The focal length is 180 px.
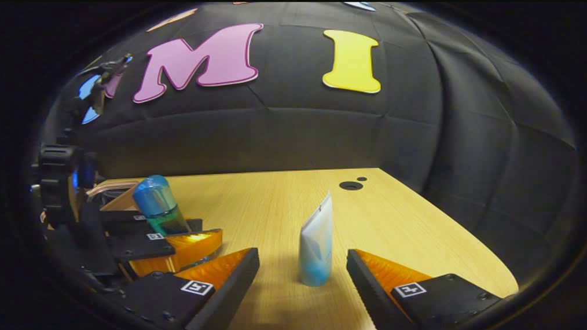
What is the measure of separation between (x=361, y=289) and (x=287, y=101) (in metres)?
0.446

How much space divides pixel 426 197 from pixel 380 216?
1.774 ft

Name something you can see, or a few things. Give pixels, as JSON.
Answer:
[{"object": "tube", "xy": [316, 249]}]

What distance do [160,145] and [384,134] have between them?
0.719 meters

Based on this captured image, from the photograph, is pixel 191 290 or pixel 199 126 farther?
pixel 199 126

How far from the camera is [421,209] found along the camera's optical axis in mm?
283

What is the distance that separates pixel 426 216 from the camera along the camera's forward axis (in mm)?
254

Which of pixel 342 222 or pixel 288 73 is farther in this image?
pixel 288 73

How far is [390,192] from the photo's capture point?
0.374 metres

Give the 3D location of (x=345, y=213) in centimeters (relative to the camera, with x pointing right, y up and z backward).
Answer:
(9.1, -9.4, -28.3)

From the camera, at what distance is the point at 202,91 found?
1.215ft

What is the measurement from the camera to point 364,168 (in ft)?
1.849

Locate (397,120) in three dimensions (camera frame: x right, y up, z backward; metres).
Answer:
(0.324, 0.179, -0.464)

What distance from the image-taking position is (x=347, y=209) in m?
0.298

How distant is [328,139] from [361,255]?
1.361ft

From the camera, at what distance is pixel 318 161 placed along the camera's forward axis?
1.763 ft

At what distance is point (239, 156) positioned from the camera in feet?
1.645

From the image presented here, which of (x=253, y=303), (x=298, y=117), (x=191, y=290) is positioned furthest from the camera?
(x=298, y=117)
